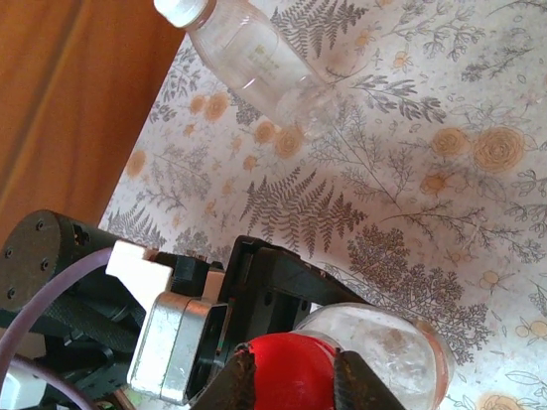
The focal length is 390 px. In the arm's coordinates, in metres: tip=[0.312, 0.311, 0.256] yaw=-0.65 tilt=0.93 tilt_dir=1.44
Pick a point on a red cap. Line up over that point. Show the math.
Red cap: pixel (288, 399)
Where the gripper would land: (302, 370)
Error right in the picture ≈ -0.004 m
Error up in the picture ≈ -0.007 m
Picture right, in the arm's axes = (cos(yaw), sin(yaw)) = (cos(-0.65), sin(-0.65)) = (0.796, -0.605)
Picture up, in the arm's axes = (-sin(yaw), cos(yaw)) = (0.605, 0.796)
Move = error right × picture right + error up × picture up = -0.004 × (0.796, -0.605) + (-0.007) × (0.605, 0.796) = (-0.007, -0.003) m
New position = tip + move = (0.312, 0.311) + (-0.007, -0.003) = (0.305, 0.308) m
Length of the move = √((-0.007)² + (-0.003)²) = 0.008 m
Already lined up (within 0.02 m)? 0.008 < 0.02, so yes
